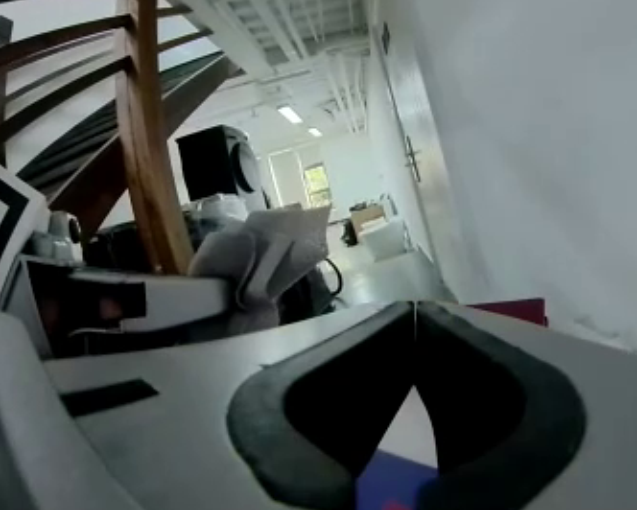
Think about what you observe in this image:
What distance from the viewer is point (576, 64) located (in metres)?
0.234

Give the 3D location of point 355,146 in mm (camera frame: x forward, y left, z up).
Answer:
(4644, -569, 1789)

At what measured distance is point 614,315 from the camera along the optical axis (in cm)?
34.5

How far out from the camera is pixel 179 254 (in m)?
1.295

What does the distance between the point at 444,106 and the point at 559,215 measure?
2.060ft

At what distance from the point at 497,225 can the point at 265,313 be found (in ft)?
2.525

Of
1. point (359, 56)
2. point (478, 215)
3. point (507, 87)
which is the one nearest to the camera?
point (507, 87)

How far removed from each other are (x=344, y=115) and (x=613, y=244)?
14.756ft

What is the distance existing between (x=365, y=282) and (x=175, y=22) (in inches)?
112.94

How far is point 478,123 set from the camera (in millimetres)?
629

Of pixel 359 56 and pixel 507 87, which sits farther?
pixel 359 56

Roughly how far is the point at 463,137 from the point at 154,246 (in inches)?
50.59

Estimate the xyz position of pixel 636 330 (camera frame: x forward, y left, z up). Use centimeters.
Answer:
(30.1, -47.2, -17.0)

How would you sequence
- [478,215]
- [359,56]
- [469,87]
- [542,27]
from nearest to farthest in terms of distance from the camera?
[542,27], [469,87], [478,215], [359,56]

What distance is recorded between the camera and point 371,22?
6.031ft

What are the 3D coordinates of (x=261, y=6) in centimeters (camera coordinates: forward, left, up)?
(168.1, 54.9, 172.0)

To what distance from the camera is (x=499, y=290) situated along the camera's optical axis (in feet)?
2.964

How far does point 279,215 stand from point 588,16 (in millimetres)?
439

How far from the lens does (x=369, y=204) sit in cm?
491.7

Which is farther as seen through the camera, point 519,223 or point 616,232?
point 519,223

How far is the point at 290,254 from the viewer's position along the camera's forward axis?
0.713ft

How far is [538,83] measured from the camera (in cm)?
33.5

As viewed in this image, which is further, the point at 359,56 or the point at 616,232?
the point at 359,56
